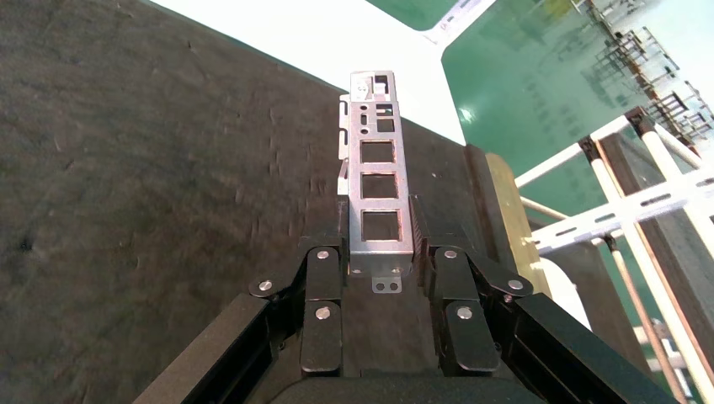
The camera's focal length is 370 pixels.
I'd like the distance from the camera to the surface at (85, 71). Somewhere near 17.3 centimetres.
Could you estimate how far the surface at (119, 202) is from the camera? Approximately 15.4 centimetres.
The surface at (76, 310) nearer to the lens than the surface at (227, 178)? Yes
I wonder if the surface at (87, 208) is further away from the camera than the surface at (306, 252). Yes
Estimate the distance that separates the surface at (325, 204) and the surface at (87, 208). It's about 11.7 centimetres.
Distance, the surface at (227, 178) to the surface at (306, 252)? Just about 8.9 centimetres.
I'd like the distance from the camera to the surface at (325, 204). About 22.2 centimetres from the camera.
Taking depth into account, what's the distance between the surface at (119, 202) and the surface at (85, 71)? Roughly 7.2 centimetres in a straight line.
